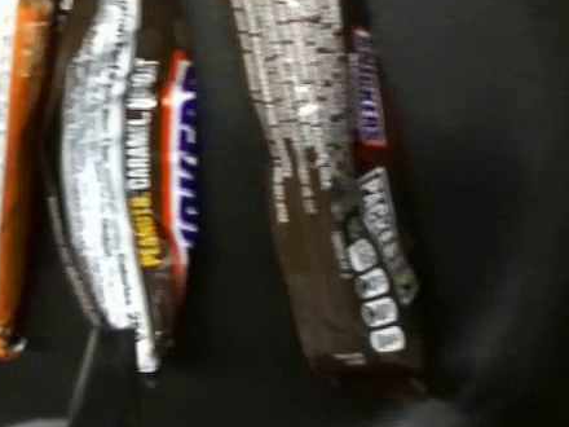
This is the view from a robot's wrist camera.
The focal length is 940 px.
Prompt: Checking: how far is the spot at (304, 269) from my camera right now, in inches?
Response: about 9.7 in

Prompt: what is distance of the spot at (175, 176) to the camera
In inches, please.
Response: about 10.0 in

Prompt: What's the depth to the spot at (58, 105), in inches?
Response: about 9.3 in

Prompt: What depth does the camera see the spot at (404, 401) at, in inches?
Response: about 11.0 in

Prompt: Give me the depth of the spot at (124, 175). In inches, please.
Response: about 9.8 in

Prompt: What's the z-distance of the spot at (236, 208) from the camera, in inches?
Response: about 10.5 in

